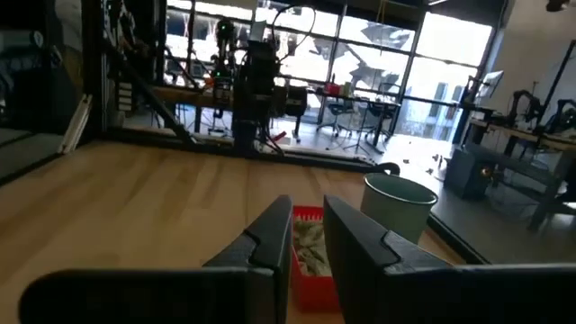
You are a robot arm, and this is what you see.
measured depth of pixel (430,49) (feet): 15
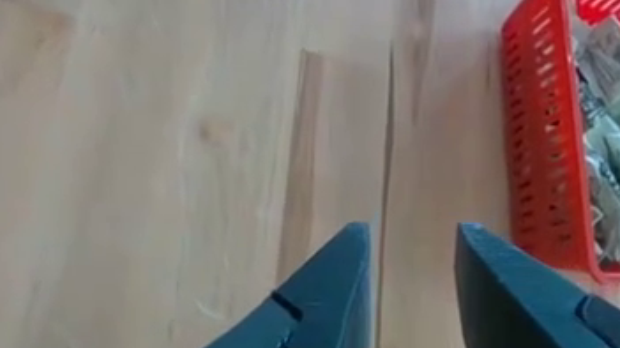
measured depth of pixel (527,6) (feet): 1
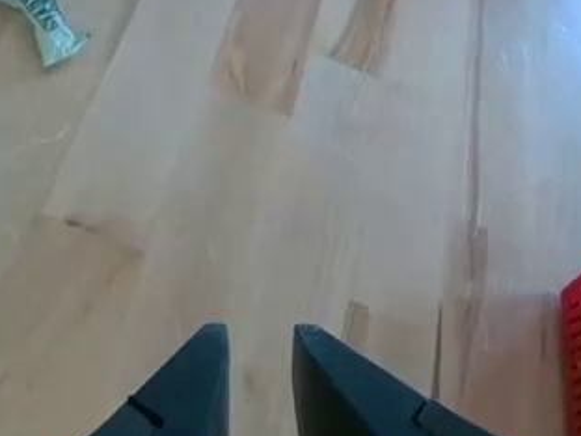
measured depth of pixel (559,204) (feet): 1
